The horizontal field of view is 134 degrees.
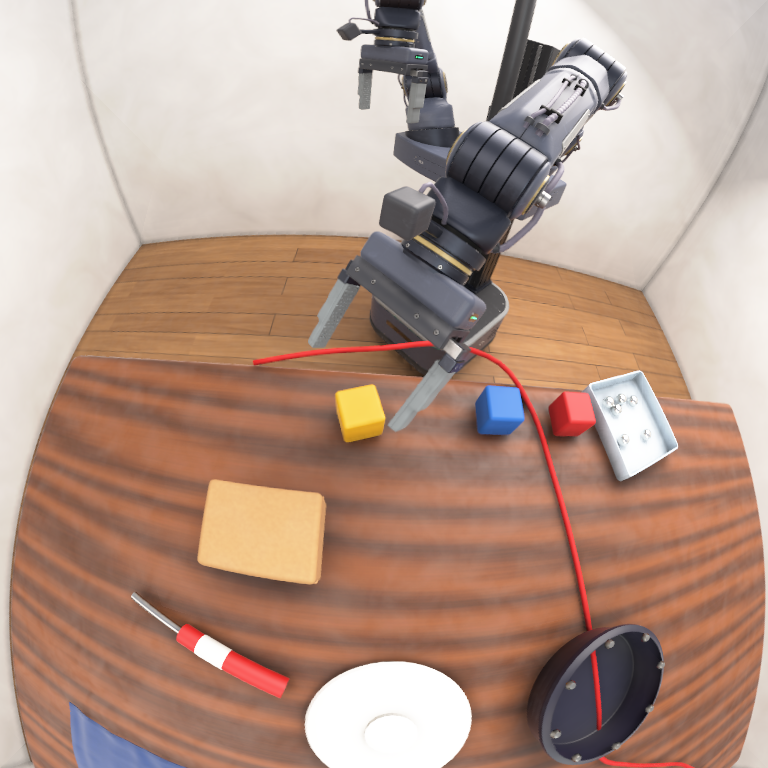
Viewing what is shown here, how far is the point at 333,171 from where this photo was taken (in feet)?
4.722

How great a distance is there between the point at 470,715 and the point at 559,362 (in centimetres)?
152.4

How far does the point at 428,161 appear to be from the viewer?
2.372 ft

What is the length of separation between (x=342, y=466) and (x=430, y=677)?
274 mm

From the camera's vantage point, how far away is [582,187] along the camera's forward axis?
1.360m

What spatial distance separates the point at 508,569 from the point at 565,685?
0.167 m

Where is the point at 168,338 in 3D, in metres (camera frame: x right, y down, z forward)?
(-1.041, -0.220, 1.344)

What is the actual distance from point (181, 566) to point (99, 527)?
14.8 cm

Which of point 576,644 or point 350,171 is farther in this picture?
point 350,171

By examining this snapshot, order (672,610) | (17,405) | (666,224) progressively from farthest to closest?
(666,224) > (17,405) > (672,610)

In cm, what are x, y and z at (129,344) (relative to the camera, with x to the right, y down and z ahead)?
(-128.7, -20.0, 130.9)

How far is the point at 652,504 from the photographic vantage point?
0.378 metres

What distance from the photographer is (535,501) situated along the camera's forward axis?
1.244 feet

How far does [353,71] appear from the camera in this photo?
0.973 m

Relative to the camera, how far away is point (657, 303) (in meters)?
1.756

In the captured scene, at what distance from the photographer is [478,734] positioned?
0.712 ft

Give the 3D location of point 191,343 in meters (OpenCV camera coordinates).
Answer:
(-0.893, -0.188, 1.339)

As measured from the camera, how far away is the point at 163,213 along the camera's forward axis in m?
1.553

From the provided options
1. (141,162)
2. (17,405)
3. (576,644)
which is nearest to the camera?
(576,644)

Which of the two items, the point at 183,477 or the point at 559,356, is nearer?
the point at 183,477

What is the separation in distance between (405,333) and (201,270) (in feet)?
4.158

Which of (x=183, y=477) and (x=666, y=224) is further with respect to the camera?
(x=666, y=224)

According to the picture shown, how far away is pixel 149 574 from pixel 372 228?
1872 millimetres
